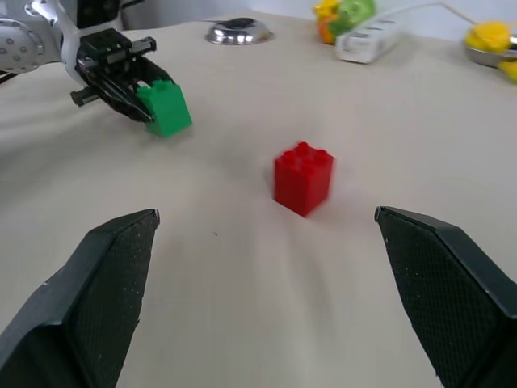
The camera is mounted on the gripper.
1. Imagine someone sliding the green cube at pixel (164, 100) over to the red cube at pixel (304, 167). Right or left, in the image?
right
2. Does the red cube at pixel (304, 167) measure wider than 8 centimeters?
no
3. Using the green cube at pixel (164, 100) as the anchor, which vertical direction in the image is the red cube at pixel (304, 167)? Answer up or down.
down
